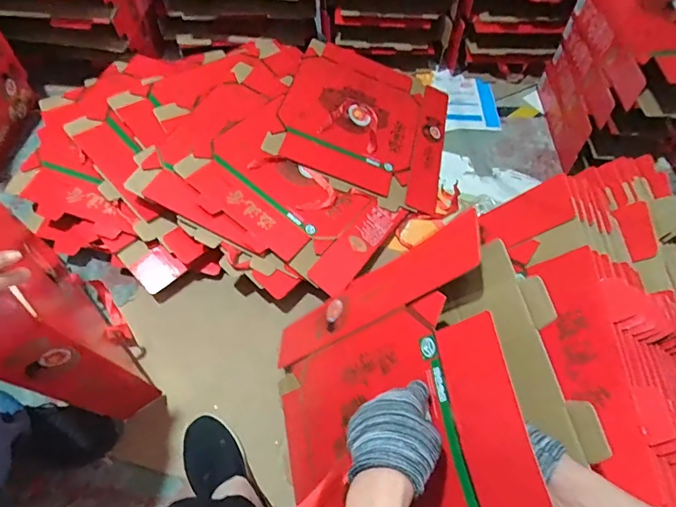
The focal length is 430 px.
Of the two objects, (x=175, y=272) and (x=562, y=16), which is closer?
(x=175, y=272)

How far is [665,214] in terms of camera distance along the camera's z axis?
521 millimetres

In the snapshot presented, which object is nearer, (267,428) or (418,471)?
(418,471)

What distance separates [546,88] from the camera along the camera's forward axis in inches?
48.52

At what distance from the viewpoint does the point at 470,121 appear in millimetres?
1272

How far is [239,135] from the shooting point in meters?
0.997

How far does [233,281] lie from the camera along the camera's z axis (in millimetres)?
932

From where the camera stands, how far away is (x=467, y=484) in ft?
1.380

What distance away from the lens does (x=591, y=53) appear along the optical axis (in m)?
0.999

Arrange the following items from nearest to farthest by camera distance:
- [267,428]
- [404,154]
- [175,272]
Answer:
[267,428], [175,272], [404,154]

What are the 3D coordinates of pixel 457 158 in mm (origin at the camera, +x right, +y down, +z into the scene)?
(317, -251, 1146)

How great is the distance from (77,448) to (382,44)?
1.235m

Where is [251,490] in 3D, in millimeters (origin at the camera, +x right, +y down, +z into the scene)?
(-133, 367, 666)

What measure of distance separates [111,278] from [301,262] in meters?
0.414

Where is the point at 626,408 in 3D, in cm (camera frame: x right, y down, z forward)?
(28.9, 15.5, 43.2)

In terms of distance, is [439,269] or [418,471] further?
[439,269]

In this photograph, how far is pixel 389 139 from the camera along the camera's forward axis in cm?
112.4

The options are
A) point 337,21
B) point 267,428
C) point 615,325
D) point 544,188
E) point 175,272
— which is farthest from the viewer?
point 337,21

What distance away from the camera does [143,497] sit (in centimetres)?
72.9

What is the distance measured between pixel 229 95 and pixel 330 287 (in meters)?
0.550

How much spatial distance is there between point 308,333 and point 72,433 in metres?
0.433

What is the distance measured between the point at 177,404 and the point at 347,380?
0.378 m

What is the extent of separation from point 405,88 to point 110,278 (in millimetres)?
926
